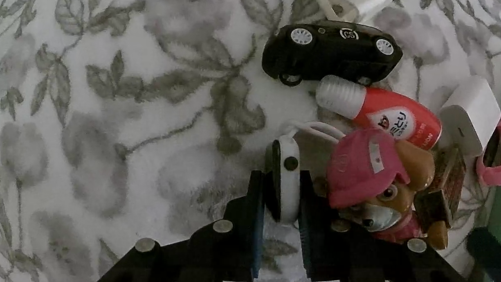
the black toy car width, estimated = 28 millimeters
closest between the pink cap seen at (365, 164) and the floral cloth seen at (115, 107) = the pink cap
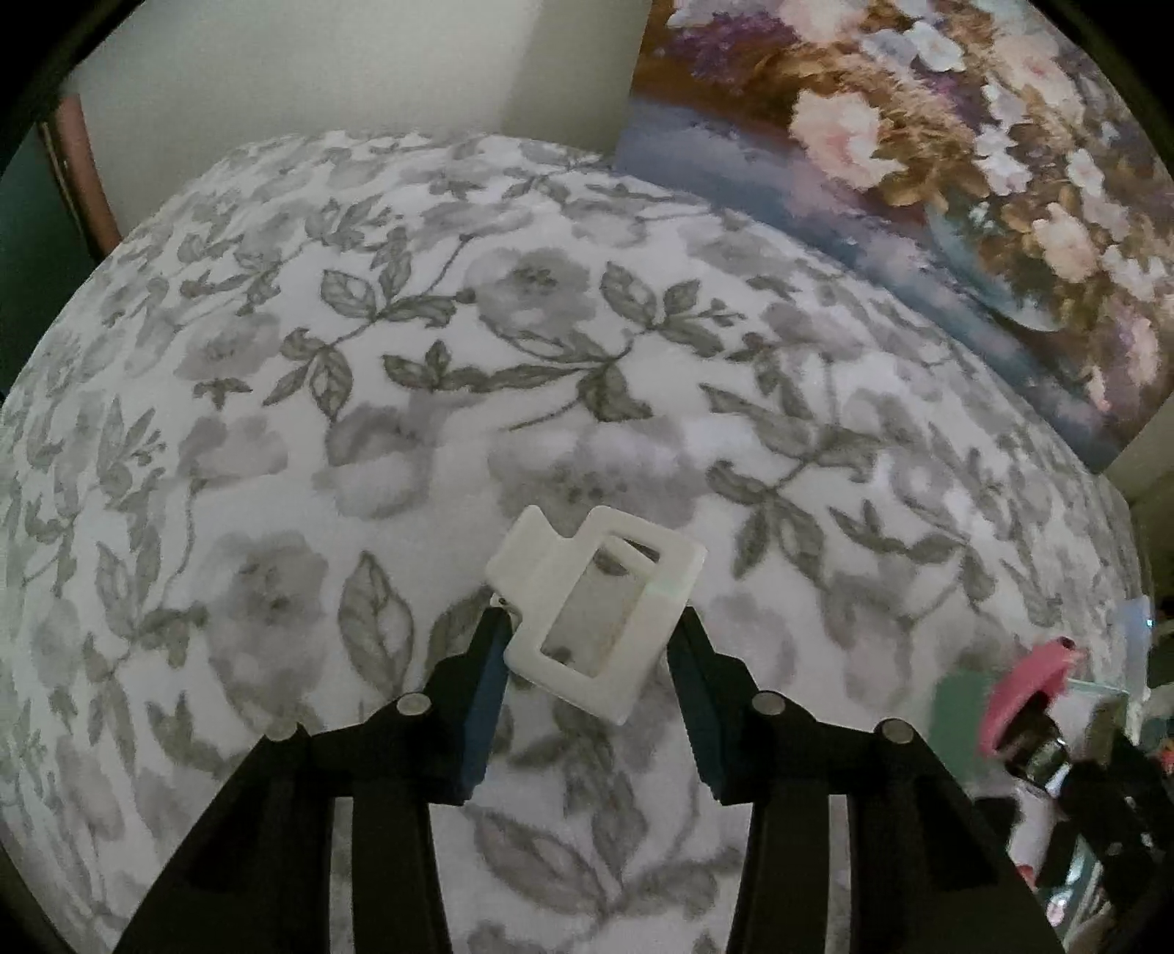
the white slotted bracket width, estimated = 48 millimeters
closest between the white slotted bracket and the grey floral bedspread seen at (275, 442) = the white slotted bracket
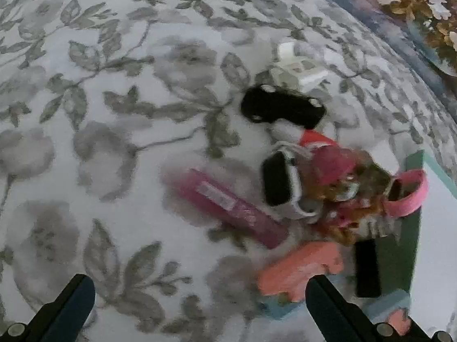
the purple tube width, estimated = 20 millimeters
